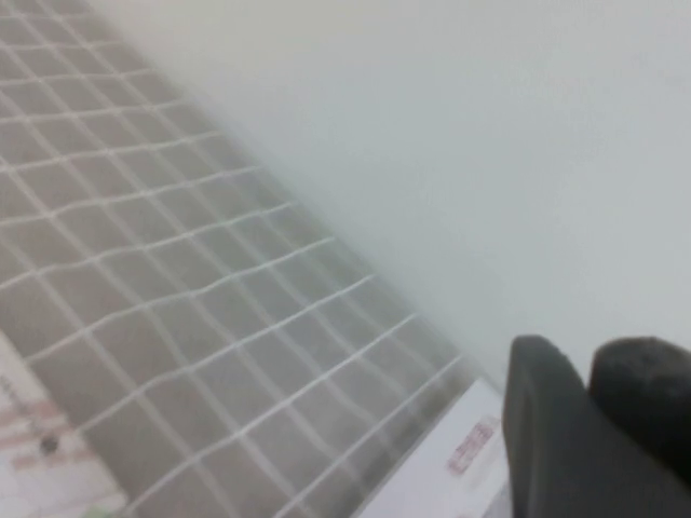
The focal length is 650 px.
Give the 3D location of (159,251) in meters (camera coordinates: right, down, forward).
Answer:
(-0.119, -0.010, 0.438)

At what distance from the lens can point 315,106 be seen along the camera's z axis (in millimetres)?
534

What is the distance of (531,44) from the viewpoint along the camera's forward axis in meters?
0.41

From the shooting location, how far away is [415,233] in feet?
1.69

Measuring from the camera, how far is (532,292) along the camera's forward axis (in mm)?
466

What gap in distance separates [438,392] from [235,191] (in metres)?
0.23

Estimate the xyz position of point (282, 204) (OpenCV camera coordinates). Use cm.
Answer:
(-4.6, -5.3, 55.3)

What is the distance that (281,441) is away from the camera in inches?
14.72

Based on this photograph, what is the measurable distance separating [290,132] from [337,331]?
0.627ft

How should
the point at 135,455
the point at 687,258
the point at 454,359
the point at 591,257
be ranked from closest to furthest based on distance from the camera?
the point at 135,455, the point at 687,258, the point at 591,257, the point at 454,359

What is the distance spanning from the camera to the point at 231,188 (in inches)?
20.98

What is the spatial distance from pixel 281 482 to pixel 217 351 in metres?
0.09

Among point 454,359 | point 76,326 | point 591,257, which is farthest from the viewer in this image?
point 454,359

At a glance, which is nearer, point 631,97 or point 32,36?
point 631,97

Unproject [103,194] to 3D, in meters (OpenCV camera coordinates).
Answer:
(-0.161, -0.050, 0.454)

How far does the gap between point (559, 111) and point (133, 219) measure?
0.29 metres

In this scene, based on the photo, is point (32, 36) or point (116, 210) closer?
point (116, 210)

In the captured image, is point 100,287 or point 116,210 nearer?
point 100,287

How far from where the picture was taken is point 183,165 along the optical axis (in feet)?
1.72

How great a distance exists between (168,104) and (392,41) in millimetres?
219

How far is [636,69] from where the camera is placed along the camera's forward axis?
1.256 feet

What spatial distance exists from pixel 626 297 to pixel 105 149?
38.2cm

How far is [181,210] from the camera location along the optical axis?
48.2cm
